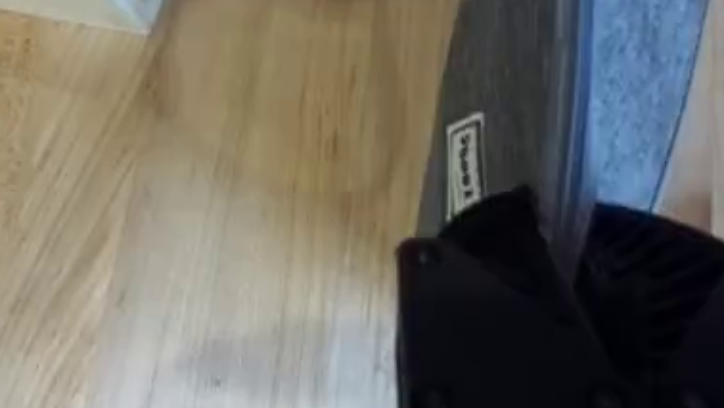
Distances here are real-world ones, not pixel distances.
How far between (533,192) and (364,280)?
0.403ft

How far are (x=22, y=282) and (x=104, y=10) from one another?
0.386 feet

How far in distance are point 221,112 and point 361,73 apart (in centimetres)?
6.2

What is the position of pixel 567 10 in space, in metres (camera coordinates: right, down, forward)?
(0.047, -0.044, 0.155)

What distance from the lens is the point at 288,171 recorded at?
11.28 inches

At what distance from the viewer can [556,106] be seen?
157 mm

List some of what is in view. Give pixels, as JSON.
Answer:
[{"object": "bag", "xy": [590, 16]}]

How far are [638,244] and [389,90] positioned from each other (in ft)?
0.508

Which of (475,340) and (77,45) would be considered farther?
(77,45)

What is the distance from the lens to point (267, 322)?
27.2cm

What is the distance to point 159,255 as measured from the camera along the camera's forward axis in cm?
28.5

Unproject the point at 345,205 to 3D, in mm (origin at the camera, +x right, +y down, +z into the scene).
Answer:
(-6, 1, 279)

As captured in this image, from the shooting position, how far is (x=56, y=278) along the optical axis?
0.947 feet

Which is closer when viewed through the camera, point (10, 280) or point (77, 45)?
point (10, 280)

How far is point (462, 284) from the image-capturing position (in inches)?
5.24

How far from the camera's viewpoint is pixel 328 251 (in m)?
0.275

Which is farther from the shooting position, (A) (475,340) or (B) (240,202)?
(B) (240,202)

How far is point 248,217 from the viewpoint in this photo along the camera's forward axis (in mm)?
284
